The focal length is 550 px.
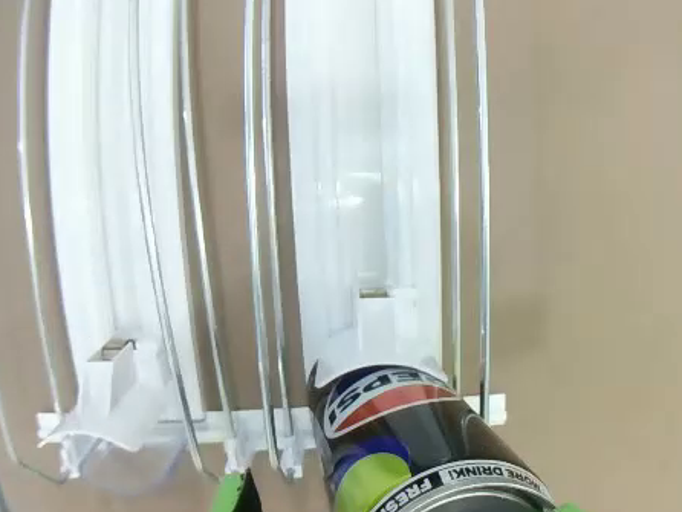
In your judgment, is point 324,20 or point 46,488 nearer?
point 324,20

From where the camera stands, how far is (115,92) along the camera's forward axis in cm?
23.7

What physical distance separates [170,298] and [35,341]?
0.09m

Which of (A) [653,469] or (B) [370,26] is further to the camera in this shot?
(A) [653,469]

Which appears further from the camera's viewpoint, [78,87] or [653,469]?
[653,469]

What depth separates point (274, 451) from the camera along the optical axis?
0.26 metres

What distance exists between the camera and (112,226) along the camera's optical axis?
0.25 m

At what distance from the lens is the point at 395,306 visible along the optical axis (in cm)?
24.0

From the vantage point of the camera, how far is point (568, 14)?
0.766 feet

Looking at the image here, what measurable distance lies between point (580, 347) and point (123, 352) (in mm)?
219

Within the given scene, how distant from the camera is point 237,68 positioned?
0.780 feet

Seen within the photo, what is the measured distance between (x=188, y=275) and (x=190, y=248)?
0.01m

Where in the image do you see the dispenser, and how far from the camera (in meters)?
(355, 152), 0.240 meters

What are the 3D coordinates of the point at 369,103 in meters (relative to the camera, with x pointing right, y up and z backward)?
(0.012, 0.067, -0.237)

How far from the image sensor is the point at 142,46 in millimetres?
234

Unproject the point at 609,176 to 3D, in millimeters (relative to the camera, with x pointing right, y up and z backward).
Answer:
(129, 40, -246)

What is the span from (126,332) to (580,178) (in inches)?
9.02

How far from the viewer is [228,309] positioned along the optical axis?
25.4 centimetres
